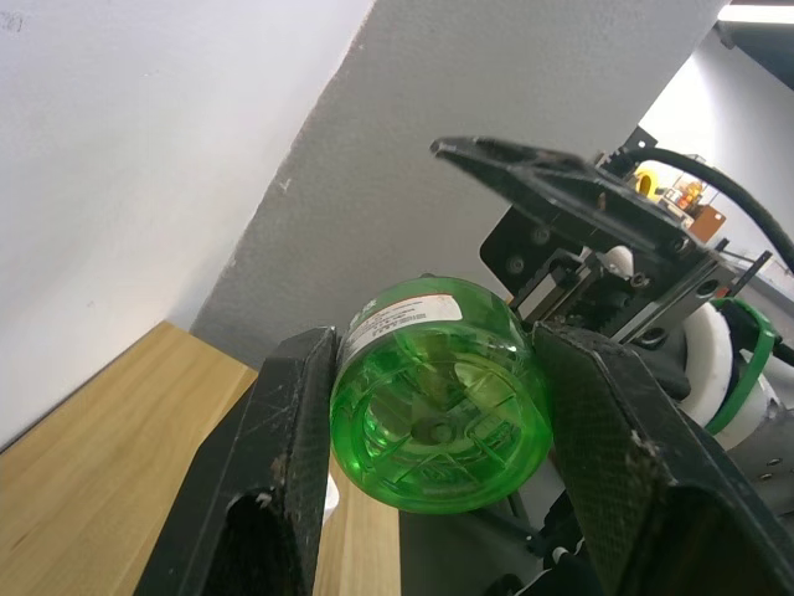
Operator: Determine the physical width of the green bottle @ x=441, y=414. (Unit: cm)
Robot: roughly 4.0 cm
